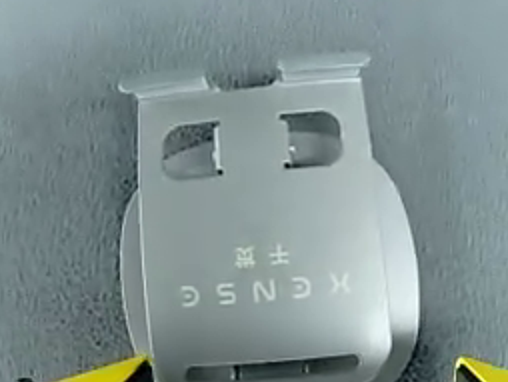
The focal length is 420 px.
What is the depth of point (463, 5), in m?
0.12
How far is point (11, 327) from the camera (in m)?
0.11
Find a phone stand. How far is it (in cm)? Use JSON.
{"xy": [267, 265], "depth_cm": 9.8}
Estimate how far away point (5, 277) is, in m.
0.11
